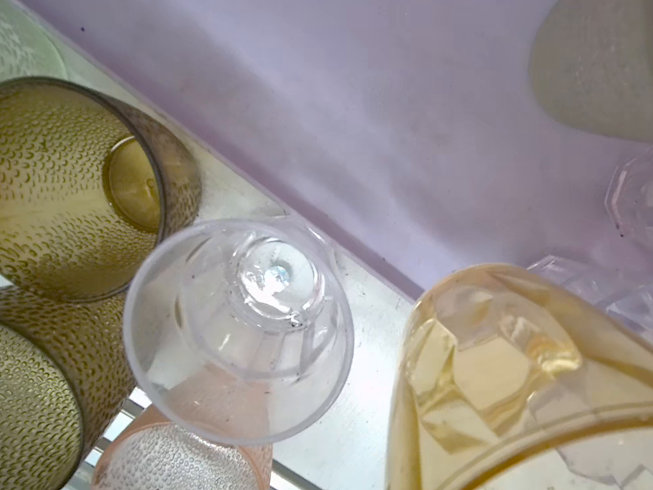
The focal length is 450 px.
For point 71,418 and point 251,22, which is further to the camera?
point 251,22

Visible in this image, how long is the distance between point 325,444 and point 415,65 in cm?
20.9

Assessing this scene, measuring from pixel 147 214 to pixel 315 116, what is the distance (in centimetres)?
9.9

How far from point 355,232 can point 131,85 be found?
0.125 meters

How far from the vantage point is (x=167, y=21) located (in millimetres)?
235

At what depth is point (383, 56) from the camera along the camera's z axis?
9.05 inches

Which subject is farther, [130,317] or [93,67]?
[93,67]

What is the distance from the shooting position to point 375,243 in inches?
9.66

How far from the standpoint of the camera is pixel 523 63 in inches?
8.88

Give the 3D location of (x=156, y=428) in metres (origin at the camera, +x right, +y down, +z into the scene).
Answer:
(-0.071, 0.073, 0.194)

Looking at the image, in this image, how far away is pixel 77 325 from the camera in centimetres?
18.6

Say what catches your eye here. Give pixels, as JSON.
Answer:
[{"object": "amber-yellow translucent faceted tumbler", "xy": [601, 488]}]

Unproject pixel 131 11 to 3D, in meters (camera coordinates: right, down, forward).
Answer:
(-0.088, -0.100, 0.235)

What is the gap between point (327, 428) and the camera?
0.269 m

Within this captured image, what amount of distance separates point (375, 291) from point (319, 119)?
3.57 inches

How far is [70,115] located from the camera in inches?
8.17

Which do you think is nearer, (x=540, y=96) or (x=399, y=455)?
(x=399, y=455)

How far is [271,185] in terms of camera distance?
0.799ft
